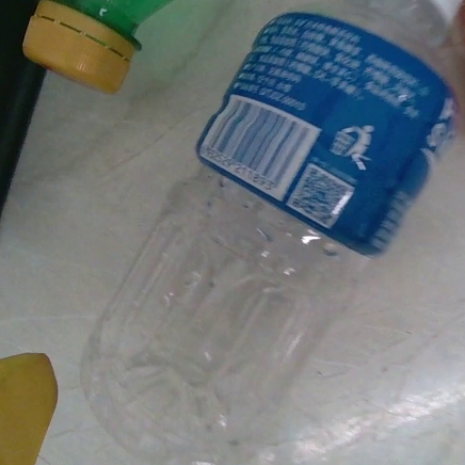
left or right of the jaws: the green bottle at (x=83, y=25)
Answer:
Left.
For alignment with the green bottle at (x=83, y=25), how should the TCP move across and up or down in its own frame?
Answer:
Left: 5.1 centimeters, up: 7.0 centimeters.
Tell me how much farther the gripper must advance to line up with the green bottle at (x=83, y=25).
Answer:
6.2 centimeters.
